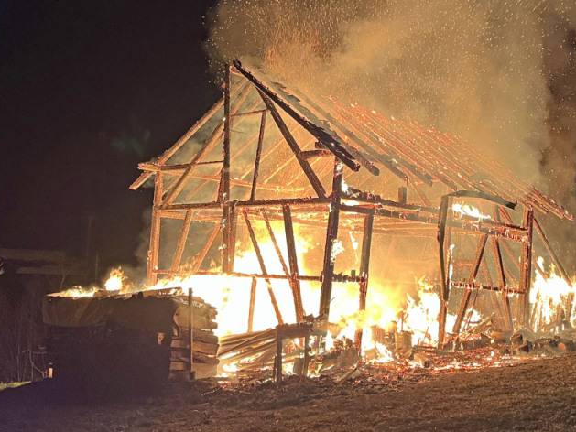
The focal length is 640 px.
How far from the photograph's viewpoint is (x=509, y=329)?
16.8m

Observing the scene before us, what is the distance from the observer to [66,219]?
1623 inches

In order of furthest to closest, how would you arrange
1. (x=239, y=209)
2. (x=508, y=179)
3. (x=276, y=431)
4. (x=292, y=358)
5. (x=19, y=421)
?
(x=508, y=179)
(x=239, y=209)
(x=292, y=358)
(x=19, y=421)
(x=276, y=431)

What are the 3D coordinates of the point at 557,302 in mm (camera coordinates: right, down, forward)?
(8002, 2572, 18548)

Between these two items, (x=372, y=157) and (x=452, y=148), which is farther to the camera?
(x=452, y=148)

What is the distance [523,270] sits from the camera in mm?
15672

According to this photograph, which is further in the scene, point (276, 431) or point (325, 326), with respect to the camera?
point (325, 326)

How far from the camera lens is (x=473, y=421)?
23.9ft

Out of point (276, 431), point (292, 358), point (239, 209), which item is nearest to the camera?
point (276, 431)

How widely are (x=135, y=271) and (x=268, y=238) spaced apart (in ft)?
17.5

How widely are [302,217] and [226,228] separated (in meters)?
4.36

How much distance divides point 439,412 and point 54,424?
550 cm

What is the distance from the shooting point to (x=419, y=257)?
67.2 ft

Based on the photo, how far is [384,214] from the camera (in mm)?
12884

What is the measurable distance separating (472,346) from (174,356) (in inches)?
269

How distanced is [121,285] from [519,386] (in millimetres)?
9848

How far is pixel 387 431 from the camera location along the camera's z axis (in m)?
7.39

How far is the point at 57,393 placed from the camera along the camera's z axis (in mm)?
11138

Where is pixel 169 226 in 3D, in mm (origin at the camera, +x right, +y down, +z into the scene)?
(-3308, 297, 18286)

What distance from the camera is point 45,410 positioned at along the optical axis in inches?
409

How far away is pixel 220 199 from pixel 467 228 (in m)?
5.86

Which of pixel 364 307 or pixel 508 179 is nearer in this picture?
pixel 364 307

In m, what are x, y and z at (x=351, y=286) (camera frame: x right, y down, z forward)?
(1.75, 1.93, 17.60)
